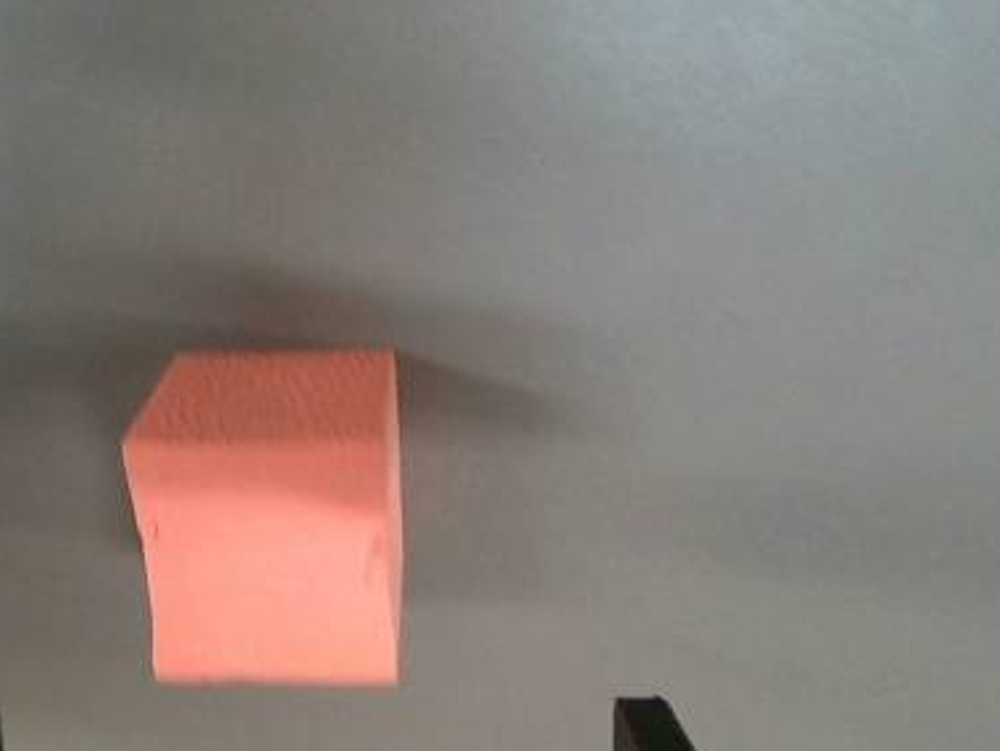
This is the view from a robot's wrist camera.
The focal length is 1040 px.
What is the longest measurement of the orange block? [cm] No need to be exact.
8 cm.
need width of the orange block
[cm] No need to be exact.
The orange block: about 6 cm.
